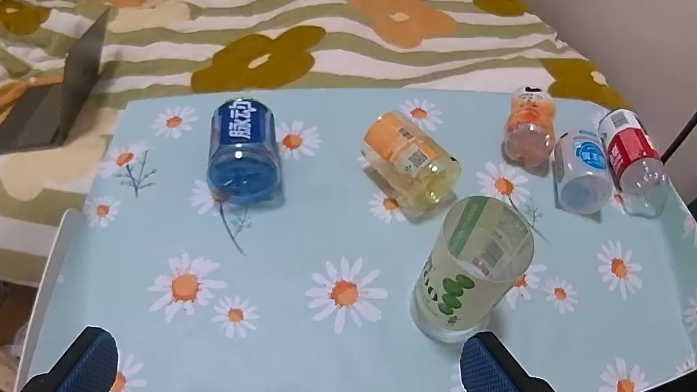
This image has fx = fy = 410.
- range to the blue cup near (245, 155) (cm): 34.5
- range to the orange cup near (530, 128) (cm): 36.2
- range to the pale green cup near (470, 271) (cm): 22.2
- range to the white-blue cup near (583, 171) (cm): 32.3
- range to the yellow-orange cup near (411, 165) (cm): 33.8
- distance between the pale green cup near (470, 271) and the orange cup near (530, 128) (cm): 23.3
